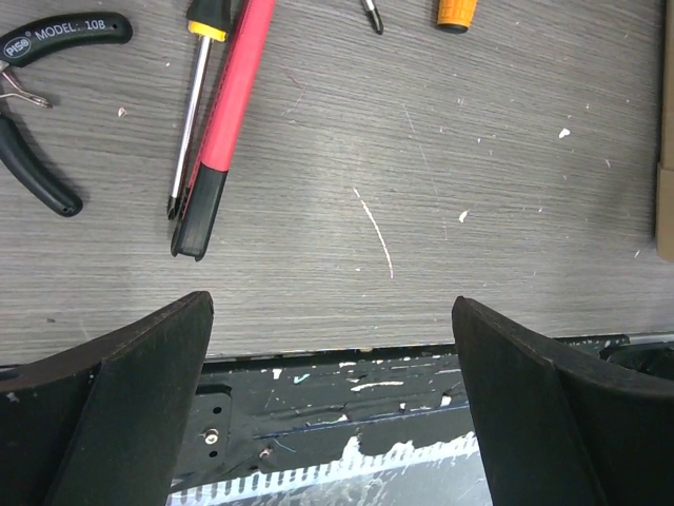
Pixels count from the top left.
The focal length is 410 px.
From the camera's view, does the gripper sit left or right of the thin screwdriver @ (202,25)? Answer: Right.
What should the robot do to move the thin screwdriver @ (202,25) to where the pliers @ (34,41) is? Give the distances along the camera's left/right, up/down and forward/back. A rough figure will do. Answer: Left 7 cm, then down 2 cm, then back 1 cm.
